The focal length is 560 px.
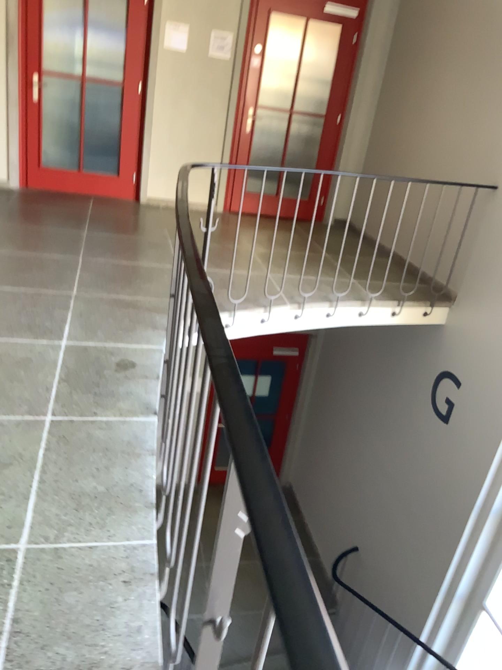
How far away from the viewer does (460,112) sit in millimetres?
4414

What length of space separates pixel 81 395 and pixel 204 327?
148 cm

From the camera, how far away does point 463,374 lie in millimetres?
4305

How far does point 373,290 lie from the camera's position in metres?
4.21

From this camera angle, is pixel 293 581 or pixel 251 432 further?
pixel 251 432

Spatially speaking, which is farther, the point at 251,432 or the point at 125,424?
the point at 125,424

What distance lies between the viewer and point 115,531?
1776mm

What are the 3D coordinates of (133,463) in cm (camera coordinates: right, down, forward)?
(-44, 48, 209)

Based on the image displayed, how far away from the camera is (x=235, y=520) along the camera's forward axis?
83 cm

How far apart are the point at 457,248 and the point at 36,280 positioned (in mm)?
3110

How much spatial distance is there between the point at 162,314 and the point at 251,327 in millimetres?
687

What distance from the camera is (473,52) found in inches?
169

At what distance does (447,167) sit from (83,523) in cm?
393

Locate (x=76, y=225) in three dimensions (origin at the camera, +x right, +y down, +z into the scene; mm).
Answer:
(-1486, -909, 4730)

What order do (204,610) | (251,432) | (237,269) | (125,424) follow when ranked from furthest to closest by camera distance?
(237,269) → (125,424) → (204,610) → (251,432)

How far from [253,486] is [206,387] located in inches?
17.9

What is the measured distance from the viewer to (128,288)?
363cm

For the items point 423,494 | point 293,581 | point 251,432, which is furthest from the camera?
point 423,494

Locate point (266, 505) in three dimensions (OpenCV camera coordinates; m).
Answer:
(0.02, 0.19, 0.63)

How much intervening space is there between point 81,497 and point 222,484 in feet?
4.06

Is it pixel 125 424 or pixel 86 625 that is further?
pixel 125 424

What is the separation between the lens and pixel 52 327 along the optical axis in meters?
2.98

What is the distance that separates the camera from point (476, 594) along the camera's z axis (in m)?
4.26
